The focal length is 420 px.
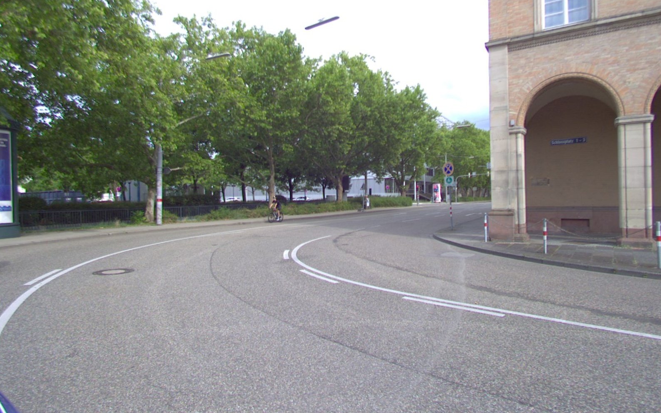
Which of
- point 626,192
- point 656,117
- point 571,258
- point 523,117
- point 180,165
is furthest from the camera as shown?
point 180,165

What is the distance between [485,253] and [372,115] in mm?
28261

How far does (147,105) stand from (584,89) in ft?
58.4

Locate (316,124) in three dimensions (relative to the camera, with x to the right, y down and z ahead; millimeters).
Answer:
(-1017, -6126, 31617)

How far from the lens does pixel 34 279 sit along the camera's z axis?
7915 mm

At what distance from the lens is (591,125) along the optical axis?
1410 cm

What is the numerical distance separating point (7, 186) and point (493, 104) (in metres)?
17.5

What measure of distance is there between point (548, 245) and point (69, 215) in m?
26.8

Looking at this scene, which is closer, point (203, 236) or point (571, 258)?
point (571, 258)

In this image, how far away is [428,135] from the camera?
58.0 meters

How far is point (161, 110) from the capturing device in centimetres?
2287

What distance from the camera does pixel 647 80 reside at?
35.2ft

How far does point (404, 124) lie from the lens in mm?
41676

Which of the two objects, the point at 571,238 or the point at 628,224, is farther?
the point at 571,238

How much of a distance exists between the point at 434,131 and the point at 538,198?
4322 centimetres

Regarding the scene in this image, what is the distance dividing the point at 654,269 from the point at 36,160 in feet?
91.5

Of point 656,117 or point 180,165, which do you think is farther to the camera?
point 180,165

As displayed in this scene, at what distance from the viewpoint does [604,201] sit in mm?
14014

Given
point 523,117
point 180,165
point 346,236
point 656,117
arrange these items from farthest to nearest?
1. point 180,165
2. point 346,236
3. point 523,117
4. point 656,117

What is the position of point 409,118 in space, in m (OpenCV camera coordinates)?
(7.76, -8.47, 40.99)

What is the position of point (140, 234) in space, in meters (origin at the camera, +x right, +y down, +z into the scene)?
(-8.70, 1.25, 19.06)

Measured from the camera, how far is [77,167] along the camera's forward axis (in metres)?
24.3

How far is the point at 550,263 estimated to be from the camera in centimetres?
953
